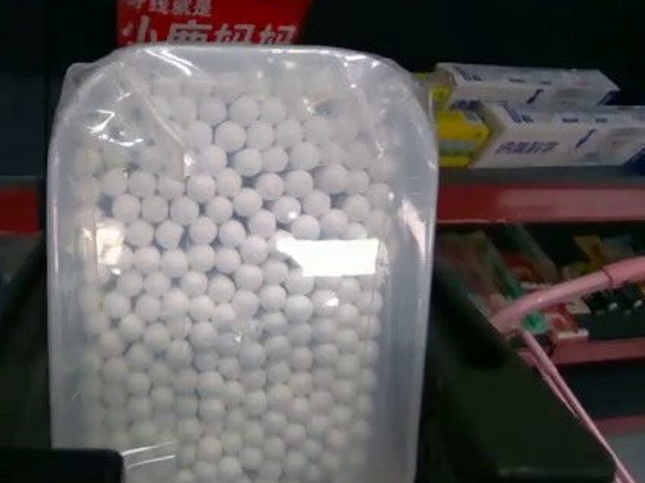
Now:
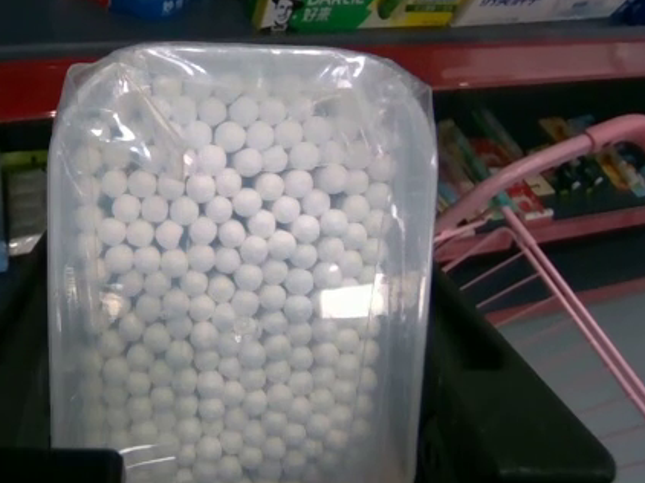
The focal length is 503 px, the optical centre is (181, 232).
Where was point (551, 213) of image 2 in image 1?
[585, 333]
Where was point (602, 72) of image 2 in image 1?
[619, 214]
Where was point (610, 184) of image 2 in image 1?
out of view
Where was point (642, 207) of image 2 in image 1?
out of view
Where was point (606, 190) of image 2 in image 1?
out of view
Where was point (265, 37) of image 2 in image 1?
hidden
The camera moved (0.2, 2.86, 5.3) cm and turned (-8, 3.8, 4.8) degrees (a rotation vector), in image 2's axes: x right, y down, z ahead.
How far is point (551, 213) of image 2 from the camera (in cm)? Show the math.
Same point in image 1: (585, 333)
Lens distortion: small
With the camera's turn undone = (585, 333) rotated by (8, -3.8, -4.8) degrees = (532, 228)
Shift in x = 532 - 551 = -19 px
Pixels from centre = 532 - 181 = 351 px
Depth = (focal length * move right - pixels from centre * move ahead) / shift = (503 * 0.2 - 351 * 5.3) / (-19) = (100.6 - 1860.3) / (-19) = -1759.7 / (-19) = 92.6 cm
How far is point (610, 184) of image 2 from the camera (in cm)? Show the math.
Same point in image 1: out of view, so can't triangulate
Estimated depth ~ 100.3 cm
